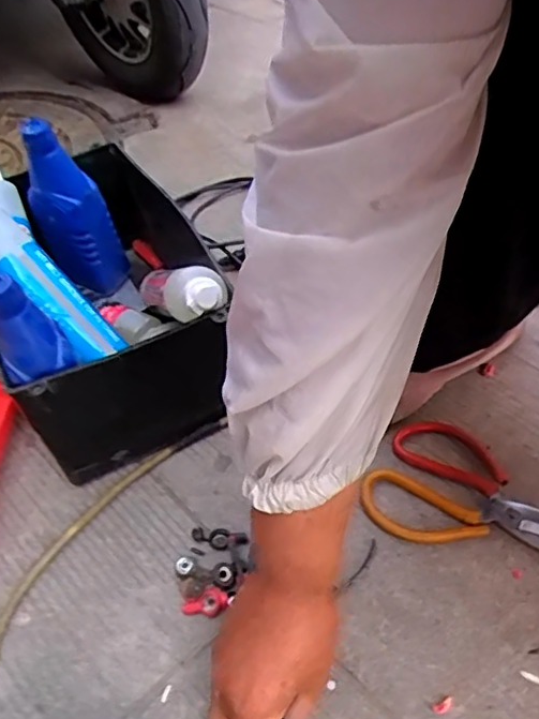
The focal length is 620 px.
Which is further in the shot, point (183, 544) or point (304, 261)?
point (183, 544)

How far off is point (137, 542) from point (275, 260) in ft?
1.076

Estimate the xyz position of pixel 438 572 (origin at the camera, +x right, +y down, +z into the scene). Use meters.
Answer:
(0.132, 0.167, 0.466)

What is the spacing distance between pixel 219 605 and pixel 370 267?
0.307 m

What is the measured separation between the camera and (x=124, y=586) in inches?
19.42

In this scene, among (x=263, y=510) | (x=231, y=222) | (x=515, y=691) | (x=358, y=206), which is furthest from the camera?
(x=231, y=222)

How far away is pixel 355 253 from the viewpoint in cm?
27.4

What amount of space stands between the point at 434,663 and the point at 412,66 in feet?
1.245

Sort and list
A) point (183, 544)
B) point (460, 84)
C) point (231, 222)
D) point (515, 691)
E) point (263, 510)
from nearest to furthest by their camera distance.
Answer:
point (460, 84) < point (263, 510) < point (515, 691) < point (183, 544) < point (231, 222)

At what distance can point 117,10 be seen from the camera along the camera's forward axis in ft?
3.271

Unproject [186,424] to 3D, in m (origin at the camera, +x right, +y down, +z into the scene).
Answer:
(-0.074, 0.060, 0.565)

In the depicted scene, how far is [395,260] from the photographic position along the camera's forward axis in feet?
0.916

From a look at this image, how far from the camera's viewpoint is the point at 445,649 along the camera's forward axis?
42.6cm

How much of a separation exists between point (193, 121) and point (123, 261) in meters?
0.384

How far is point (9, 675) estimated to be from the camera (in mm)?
458

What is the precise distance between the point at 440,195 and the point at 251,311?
9.9cm

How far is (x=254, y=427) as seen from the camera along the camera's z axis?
0.322 metres

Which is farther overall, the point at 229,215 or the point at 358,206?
the point at 229,215

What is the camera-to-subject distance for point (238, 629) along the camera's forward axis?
0.367 m

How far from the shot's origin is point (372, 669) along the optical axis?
42.3cm

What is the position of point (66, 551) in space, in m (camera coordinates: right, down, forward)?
(-0.169, 0.161, 0.520)

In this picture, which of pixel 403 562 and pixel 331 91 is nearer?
pixel 331 91

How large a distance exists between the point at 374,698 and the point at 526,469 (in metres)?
0.228
